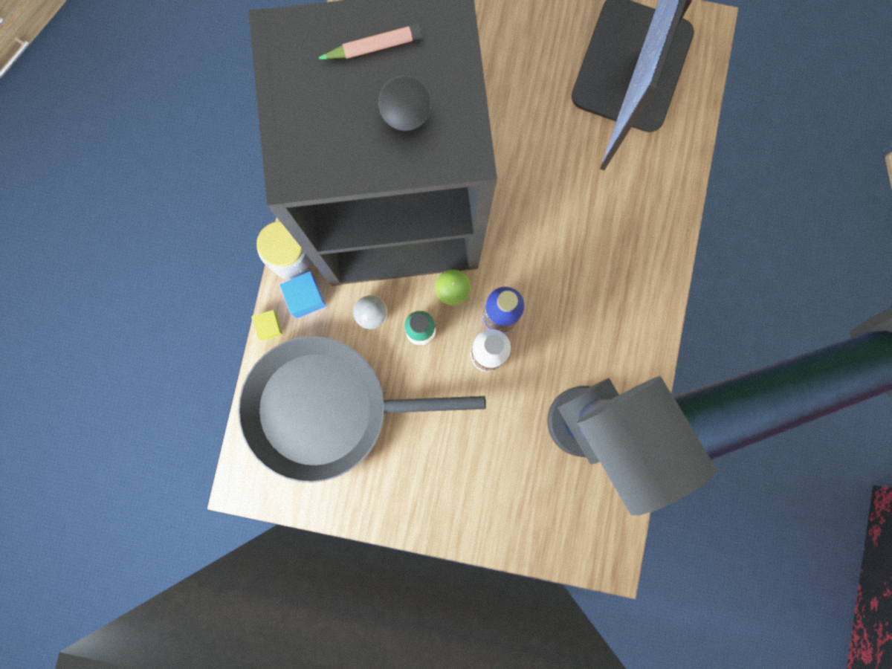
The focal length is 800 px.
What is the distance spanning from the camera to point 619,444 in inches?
28.00

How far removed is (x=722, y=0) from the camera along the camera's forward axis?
2216 mm

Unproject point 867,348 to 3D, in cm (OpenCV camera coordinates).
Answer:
(45.6, 1.5, 86.6)

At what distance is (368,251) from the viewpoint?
4.498 ft

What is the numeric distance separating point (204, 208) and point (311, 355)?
96.2cm

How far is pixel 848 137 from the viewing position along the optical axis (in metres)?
2.172

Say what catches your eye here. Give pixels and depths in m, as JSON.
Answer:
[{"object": "bottle", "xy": [503, 308], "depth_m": 1.215}]

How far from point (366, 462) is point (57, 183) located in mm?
1365

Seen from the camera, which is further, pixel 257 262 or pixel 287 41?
pixel 257 262

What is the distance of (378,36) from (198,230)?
138.5 centimetres

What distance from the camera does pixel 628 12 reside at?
142.9 cm

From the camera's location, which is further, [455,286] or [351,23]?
[455,286]

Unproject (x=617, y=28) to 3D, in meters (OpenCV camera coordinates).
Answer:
(0.305, -0.544, 1.425)

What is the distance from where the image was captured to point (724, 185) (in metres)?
2.156

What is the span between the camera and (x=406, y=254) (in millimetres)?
1370

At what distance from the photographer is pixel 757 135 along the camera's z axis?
2172 mm

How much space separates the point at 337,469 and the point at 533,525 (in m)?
0.339

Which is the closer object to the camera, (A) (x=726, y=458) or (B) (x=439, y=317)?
(B) (x=439, y=317)
